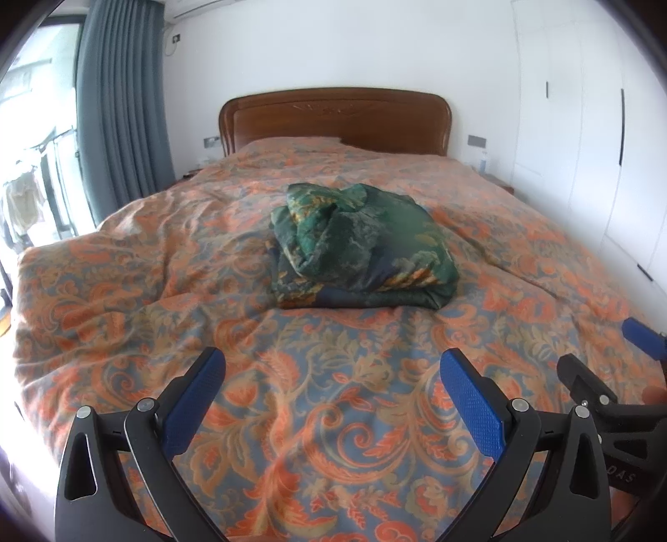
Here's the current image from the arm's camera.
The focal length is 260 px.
Prompt: What distance is the dark green patterned garment located at (363, 246) from the camera at? Tell me briefly.
Response: It's about 274 mm away.

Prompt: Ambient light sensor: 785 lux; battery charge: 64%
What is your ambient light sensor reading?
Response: 785 lux

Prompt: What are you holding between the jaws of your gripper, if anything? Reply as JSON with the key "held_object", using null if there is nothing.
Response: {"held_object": null}

Prompt: What distance separates the point at (361, 213) from the camera? Tell me briefly.
Response: Approximately 291 mm.

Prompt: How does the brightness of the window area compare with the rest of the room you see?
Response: The window area is much brighter and looks washed out compared with the rest of the room.

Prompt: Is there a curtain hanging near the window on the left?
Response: Yes, there is.

Prompt: Let me know the depth of the point at (431, 150). Tell me briefly.
Response: Looks like 1640 mm.

Prompt: How far away does the point at (504, 239) sit from the point where this was shot? Tell me briefly.
Response: 504 mm or so.

